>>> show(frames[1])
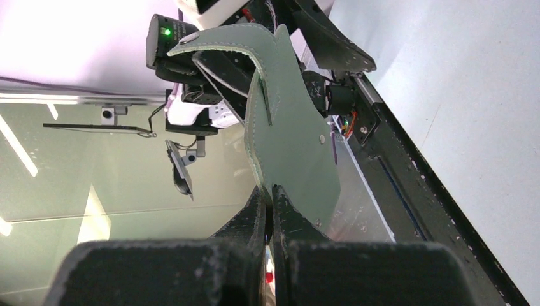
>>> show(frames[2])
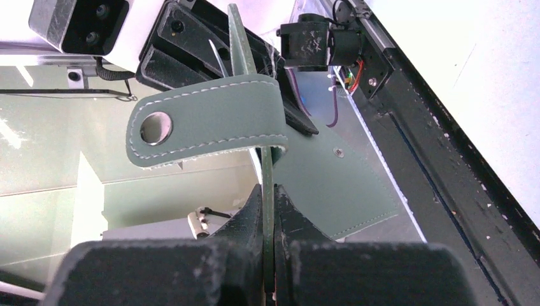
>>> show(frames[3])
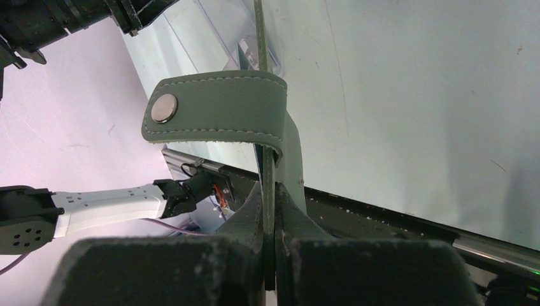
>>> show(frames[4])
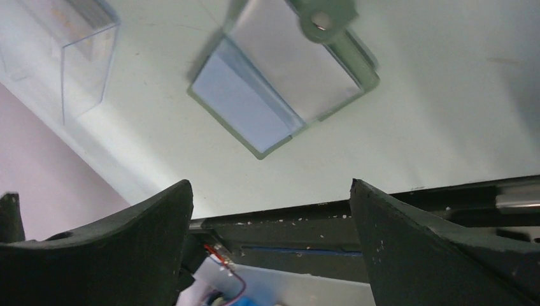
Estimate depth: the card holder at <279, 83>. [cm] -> 22.3 cm
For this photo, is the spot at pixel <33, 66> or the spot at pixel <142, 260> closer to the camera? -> the spot at pixel <142, 260>
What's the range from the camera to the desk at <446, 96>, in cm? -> 16.5 cm
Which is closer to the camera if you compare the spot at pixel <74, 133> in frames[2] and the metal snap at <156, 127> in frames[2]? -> the metal snap at <156, 127> in frames[2]
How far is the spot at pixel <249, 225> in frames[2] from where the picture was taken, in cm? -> 8.6 cm
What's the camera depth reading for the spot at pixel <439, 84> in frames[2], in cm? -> 35.8 cm
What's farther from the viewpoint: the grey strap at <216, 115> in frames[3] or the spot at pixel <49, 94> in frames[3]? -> the spot at pixel <49, 94> in frames[3]
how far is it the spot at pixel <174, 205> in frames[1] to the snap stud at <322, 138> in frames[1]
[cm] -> 165.4 cm
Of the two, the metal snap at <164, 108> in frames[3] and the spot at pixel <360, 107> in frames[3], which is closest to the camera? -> the metal snap at <164, 108> in frames[3]
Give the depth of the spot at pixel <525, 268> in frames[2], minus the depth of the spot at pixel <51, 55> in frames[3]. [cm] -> -40.5 cm
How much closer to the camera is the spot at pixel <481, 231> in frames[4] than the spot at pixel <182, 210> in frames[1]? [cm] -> 154.3 cm
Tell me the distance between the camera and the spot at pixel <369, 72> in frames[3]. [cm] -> 28.0 cm
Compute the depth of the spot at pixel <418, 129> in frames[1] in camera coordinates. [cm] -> 43.0 cm
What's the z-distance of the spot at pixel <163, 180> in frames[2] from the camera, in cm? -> 167.1 cm
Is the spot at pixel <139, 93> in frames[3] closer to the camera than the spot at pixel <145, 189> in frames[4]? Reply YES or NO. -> NO
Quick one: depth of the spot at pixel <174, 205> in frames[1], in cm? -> 168.7 cm
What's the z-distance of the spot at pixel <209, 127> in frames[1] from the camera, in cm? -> 62.4 cm
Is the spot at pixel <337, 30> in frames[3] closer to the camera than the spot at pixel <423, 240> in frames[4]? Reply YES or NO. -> NO
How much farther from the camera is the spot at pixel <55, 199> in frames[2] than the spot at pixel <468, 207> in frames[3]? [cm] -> 124.8 cm
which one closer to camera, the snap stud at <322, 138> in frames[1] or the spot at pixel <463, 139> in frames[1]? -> the snap stud at <322, 138> in frames[1]
